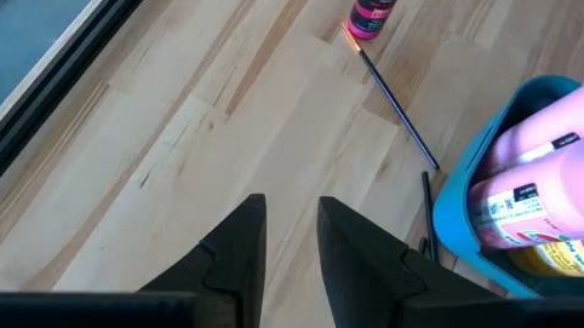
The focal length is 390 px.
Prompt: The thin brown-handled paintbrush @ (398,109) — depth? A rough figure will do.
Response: 359 millimetres

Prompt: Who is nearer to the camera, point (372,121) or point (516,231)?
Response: point (516,231)

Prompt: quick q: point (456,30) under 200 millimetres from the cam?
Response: no

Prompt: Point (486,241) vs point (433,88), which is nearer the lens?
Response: point (486,241)

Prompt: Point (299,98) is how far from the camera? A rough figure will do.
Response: 355 millimetres

